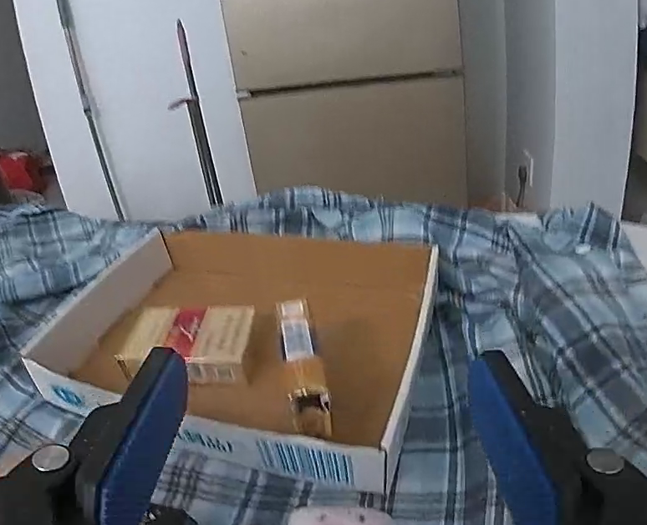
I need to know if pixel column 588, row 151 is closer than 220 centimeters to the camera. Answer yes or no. Yes.
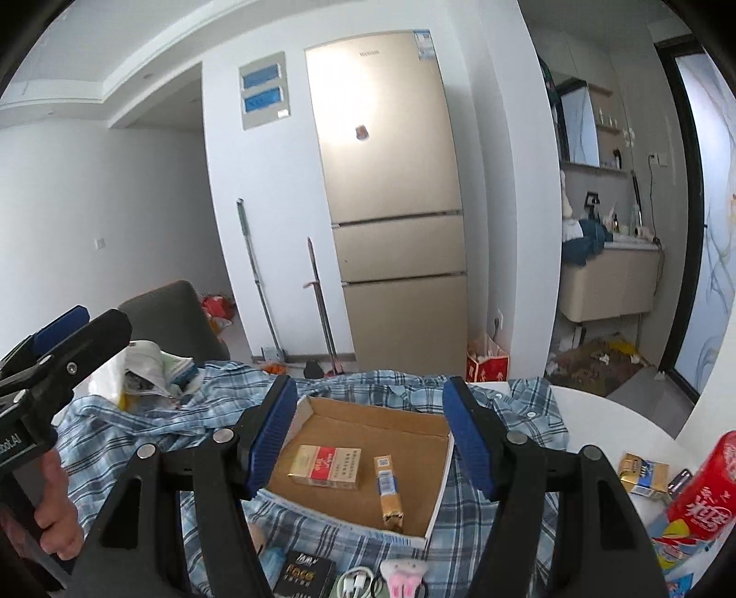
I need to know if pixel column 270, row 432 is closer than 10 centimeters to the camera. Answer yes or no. Yes.
